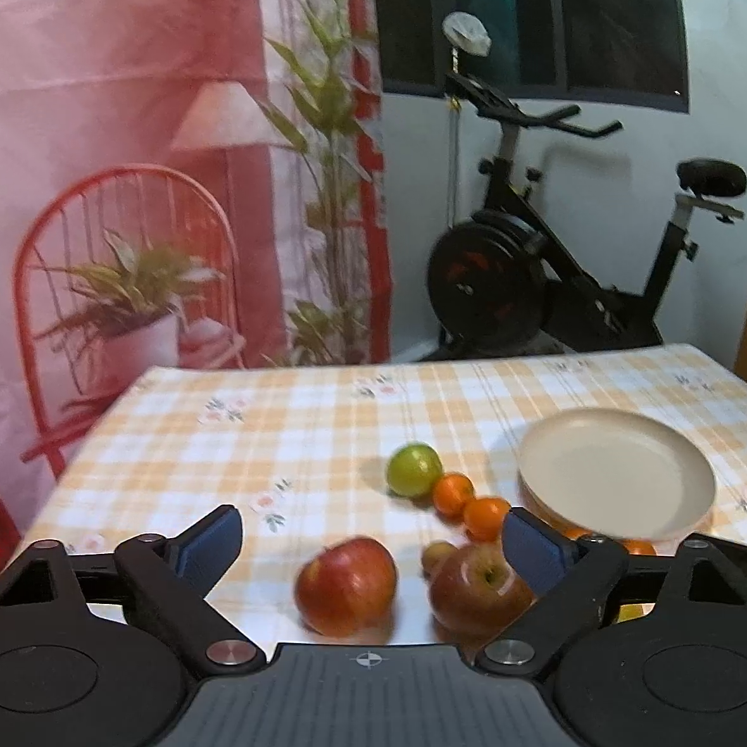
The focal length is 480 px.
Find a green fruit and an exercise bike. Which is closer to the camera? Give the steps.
Green fruit: at (413, 468), depth ≈ 38.3 cm
Exercise bike: at (494, 296), depth ≈ 147.7 cm
Comparison: 38.3 < 147.7
Answer: green fruit
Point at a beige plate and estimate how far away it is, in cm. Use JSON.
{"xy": [617, 473], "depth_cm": 39.7}
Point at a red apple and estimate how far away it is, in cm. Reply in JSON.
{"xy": [346, 590], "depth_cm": 26.3}
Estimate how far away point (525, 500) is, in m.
0.39
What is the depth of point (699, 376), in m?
0.56
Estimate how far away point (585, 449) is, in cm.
43.4
